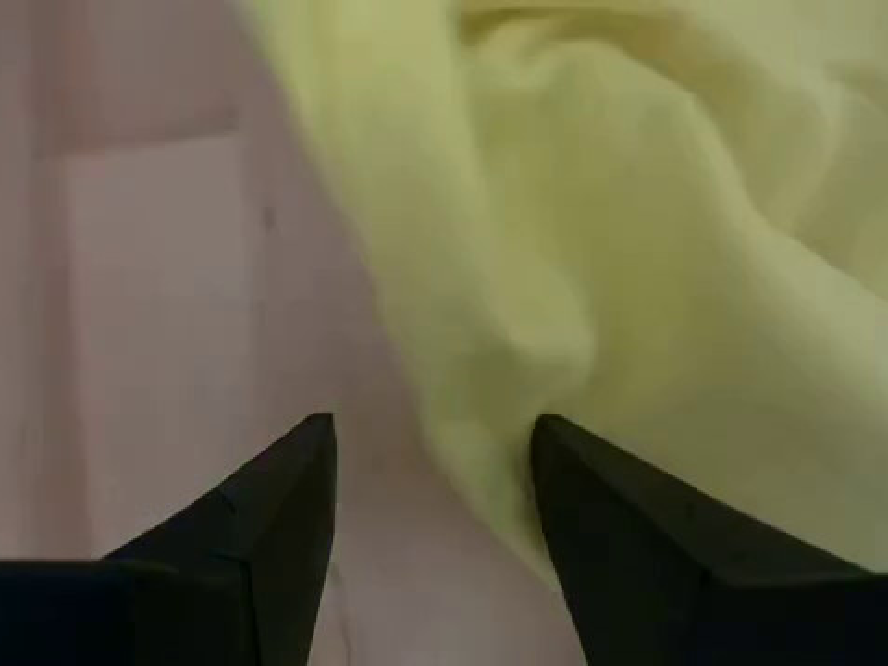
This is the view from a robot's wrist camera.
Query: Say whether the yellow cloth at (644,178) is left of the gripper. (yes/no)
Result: No.
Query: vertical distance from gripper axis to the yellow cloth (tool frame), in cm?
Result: Up: 4.4 cm.
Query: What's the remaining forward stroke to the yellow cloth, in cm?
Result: 2.0 cm.
